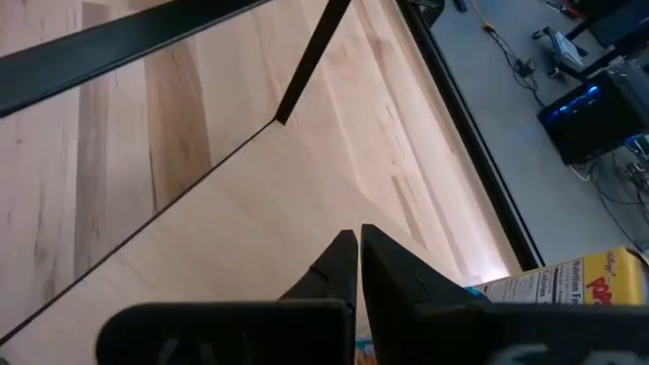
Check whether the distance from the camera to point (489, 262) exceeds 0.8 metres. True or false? false
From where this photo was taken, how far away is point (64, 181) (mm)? The range from the camera to point (64, 181) is 214 millimetres.
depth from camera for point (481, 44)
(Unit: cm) Looking through the camera, point (481, 44) is about 271.9 centimetres away.
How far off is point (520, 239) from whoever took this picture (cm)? Looking through the camera, point (520, 239) is about 37.8 centimetres away.
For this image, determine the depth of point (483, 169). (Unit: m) Measured from the camera, point (483, 169) is 0.412 metres away.
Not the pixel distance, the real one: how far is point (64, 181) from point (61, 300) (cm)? The direct distance between point (64, 181) and point (61, 300) works out to 9.7 centimetres.
